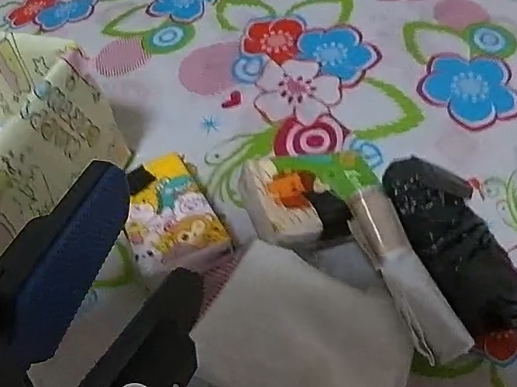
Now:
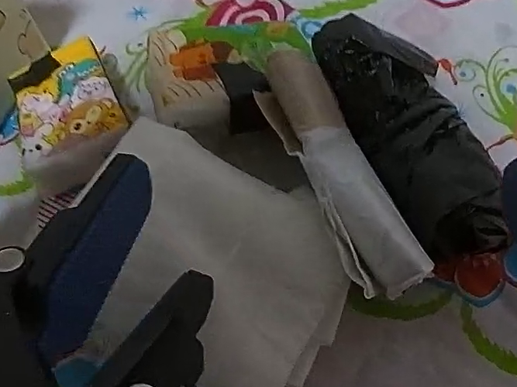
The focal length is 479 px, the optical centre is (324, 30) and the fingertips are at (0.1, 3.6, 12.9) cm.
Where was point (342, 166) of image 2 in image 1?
[412, 276]
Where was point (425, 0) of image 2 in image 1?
[457, 124]
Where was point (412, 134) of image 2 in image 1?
[458, 248]
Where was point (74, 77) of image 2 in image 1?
[172, 191]
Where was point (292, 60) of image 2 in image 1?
[375, 198]
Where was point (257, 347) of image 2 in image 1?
out of view
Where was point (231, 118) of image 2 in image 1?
[321, 235]
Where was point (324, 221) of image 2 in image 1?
[399, 314]
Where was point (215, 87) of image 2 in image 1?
[311, 214]
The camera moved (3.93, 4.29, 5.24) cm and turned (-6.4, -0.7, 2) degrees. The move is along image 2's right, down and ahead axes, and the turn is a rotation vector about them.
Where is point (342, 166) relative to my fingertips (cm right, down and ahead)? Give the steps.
Same point in image 1: (412, 276)
Lens distortion: too large to triangulate
Estimated depth ~ 14.8 cm
Right of the camera = (x - centre x) * depth / focal length = (342 - 324) * 14.8 / 479 = 0.6 cm
Down from the camera = (y - centre y) * depth / focal length = (166 - 30) * 14.8 / 479 = 4.2 cm
From the fingertips = (right, down, depth) - fingertips = (0.6, 4.2, 14.8) - (0.1, 3.6, 12.9) = (0.5, 0.6, 1.9) cm
If I closed now, would that point be between the fingertips? no
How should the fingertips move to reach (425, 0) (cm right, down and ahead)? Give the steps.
Same point in image 1: (457, 124)
Lens distortion: too large to triangulate
Estimated depth ~ 26.6 cm
Right of the camera = (x - centre x) * depth / focal length = (425 - 324) * 26.6 / 479 = 5.6 cm
Down from the camera = (y - centre y) * depth / focal length = (0 - 30) * 26.6 / 479 = -1.7 cm
From the fingertips = (right, down, depth) - fingertips = (5.6, -1.7, 26.6) - (0.1, 3.6, 12.9) = (5.5, -5.3, 13.7) cm
If I closed now, would that point be between the fingertips? no
